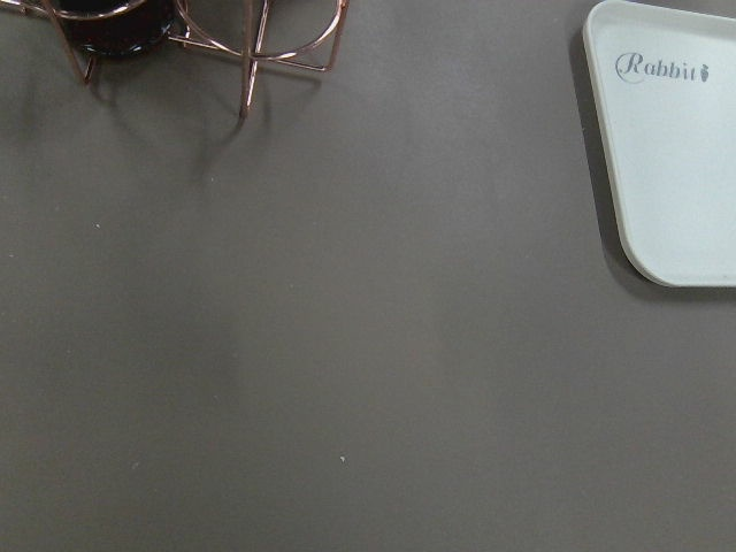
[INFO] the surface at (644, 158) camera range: 38.0 cm
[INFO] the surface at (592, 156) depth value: 37.1 cm
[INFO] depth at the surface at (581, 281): 34.3 cm
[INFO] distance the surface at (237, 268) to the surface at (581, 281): 21.4 cm
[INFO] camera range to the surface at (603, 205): 36.3 cm
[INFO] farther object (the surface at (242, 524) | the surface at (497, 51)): the surface at (497, 51)
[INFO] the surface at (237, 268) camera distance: 29.4 cm
